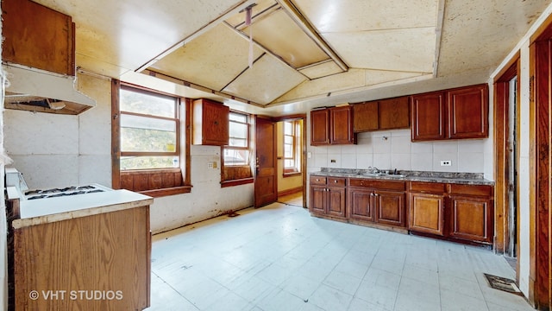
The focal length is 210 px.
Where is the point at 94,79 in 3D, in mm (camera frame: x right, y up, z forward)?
(-2214, 920, 2584)

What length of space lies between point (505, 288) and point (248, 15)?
11.1 ft

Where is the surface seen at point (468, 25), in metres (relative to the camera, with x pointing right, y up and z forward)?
(1.49, 1.00, 1.64)

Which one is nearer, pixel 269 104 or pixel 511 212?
pixel 511 212

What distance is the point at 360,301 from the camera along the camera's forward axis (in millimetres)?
1729

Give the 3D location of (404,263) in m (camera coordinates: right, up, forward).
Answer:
(1.41, -1.18, 2.31)

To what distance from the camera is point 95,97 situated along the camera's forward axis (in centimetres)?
258

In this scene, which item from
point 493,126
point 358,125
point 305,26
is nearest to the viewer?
point 305,26

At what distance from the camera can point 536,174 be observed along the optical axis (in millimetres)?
1636

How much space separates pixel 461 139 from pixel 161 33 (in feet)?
12.7

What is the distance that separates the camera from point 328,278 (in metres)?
2.05

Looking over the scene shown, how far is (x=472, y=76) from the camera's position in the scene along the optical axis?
8.52 feet

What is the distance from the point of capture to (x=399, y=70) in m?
2.84

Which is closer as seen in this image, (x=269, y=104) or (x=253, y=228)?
(x=253, y=228)

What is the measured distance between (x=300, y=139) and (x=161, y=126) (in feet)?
14.9

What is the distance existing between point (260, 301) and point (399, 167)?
10.2 ft

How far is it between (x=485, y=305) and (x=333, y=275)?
46.1 inches

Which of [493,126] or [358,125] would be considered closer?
[493,126]

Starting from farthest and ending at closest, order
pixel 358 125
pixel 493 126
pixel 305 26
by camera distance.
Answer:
pixel 358 125, pixel 493 126, pixel 305 26

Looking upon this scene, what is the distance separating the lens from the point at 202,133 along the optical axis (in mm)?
3523

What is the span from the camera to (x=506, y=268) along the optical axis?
7.24ft

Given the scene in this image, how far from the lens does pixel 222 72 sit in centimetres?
303

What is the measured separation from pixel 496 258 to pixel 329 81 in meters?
3.09
